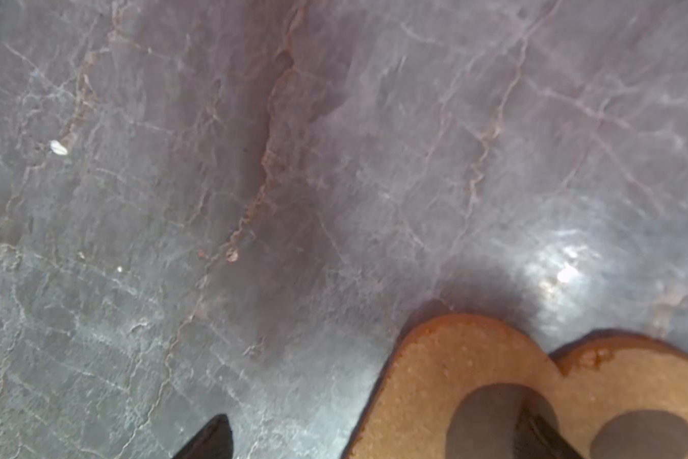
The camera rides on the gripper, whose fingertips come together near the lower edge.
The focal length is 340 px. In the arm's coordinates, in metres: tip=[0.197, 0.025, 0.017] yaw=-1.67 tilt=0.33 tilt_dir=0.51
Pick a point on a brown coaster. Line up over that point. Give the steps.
Brown coaster: pixel (652, 417)
Where the gripper would land: (369, 418)
Error right in the picture: about 0.074 m
Error up in the picture: about 0.008 m
Picture right, in the arm's axes = (cos(yaw), sin(yaw)) = (cos(-1.67), sin(-1.67)) = (-0.099, -0.995)
Picture up, in the arm's axes = (-sin(yaw), cos(yaw)) = (0.995, -0.099)
Move = error right * picture right + error up * picture up = 0.074 * (-0.099, -0.995) + 0.008 * (0.995, -0.099) = (0.001, -0.074) m
New position = tip + move = (0.197, 0.025) + (0.001, -0.074) = (0.198, -0.049) m
Length of the move = sqrt(0.001^2 + (-0.074)^2) = 0.074 m
Already lined up (within 0.02 m)? 0.074 >= 0.02, so no
